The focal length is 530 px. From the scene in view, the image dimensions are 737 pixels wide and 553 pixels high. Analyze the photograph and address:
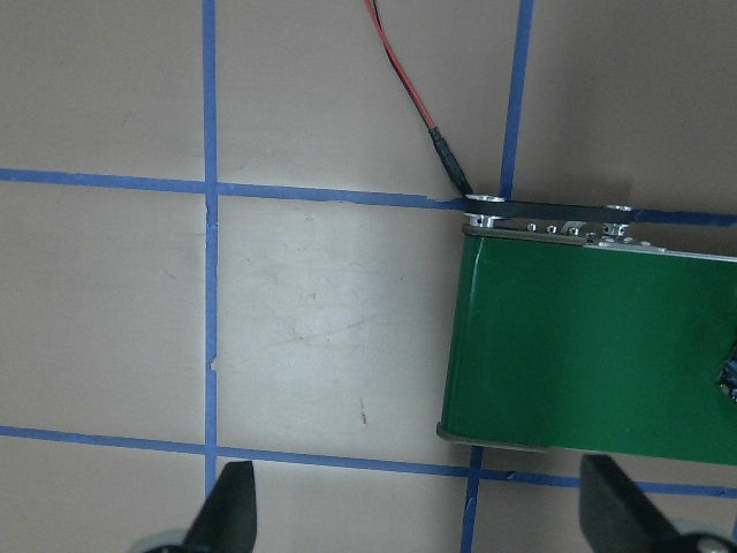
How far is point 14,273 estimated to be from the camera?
46.5cm

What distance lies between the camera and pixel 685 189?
0.417m

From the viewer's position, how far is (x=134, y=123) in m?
0.432

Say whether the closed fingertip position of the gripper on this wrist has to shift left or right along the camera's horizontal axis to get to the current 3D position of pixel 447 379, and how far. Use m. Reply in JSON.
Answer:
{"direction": "right", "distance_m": 0.043}

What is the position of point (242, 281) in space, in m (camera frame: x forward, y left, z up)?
(0.455, 0.110, -0.003)

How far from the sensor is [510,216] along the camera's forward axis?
36.0cm

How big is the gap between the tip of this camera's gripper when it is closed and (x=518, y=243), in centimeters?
23.2

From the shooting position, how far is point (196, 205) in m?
0.443

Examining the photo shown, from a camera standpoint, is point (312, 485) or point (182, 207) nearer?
point (182, 207)

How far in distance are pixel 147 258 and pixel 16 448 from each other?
0.766 ft

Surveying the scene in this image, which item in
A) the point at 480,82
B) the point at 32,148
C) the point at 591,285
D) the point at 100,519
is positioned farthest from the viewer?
the point at 100,519

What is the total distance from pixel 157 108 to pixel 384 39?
188mm

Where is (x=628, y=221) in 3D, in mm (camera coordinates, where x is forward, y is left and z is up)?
(384, -185, 41)

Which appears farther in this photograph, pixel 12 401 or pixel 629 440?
pixel 12 401

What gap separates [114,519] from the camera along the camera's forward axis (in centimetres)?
51.2

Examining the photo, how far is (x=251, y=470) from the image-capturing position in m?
0.144

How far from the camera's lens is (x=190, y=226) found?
0.447 meters

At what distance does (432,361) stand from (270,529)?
22.7cm

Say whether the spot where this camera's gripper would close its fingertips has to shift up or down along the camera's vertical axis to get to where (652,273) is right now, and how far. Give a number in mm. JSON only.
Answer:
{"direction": "up", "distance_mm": 61}

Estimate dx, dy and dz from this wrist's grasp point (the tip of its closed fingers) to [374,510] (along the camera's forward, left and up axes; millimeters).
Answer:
(333, 9, -157)

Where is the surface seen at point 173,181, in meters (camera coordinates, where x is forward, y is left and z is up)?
(0.440, 0.163, 0.080)

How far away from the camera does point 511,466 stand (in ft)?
1.562

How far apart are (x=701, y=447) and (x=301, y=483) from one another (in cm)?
32.9

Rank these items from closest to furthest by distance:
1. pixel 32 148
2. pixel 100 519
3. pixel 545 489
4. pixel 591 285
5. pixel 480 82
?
pixel 591 285, pixel 480 82, pixel 32 148, pixel 545 489, pixel 100 519

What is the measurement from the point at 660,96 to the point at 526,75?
10.2 cm

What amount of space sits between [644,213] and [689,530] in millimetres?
291
